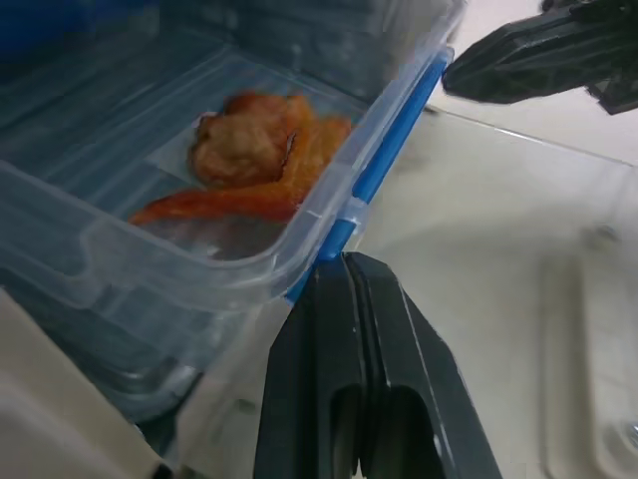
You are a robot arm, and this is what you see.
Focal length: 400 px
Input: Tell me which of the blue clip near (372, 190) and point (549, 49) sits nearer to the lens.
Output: the blue clip near (372, 190)
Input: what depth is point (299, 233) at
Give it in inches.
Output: 3.5 inches
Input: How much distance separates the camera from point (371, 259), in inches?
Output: 3.3 inches
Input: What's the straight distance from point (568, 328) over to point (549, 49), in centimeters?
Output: 11.1 centimeters
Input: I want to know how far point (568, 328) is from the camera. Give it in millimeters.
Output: 163 millimeters
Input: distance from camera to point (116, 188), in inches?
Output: 6.8 inches
